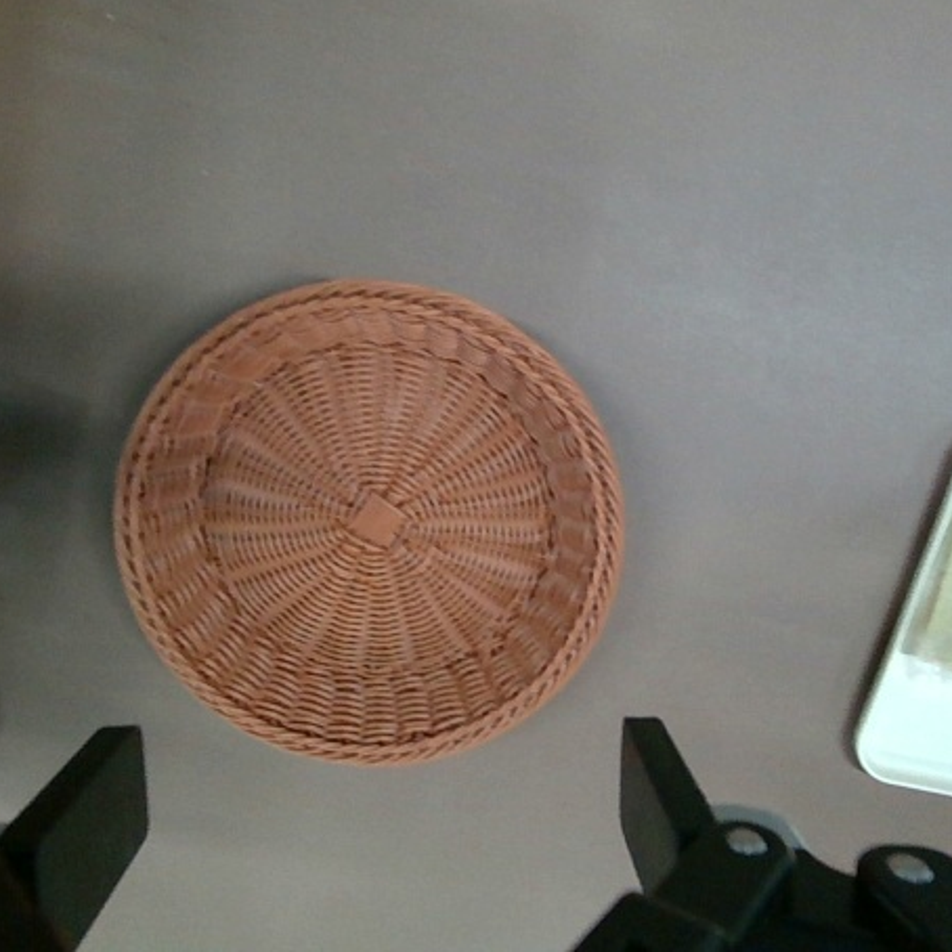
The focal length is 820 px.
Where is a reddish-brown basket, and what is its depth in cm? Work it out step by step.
Pixel: (368, 510)
Opposite edges: (116, 521), (621, 521)
Span in pixels = 621 - 116 = 505 px
Actual span: about 29.1 cm
Distance = focal length * actual span / span in pixels = 820 * 29.1 / 505 = 47.3 cm
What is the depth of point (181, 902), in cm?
58.5
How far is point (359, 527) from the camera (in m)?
0.51
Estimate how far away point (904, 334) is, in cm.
51.9
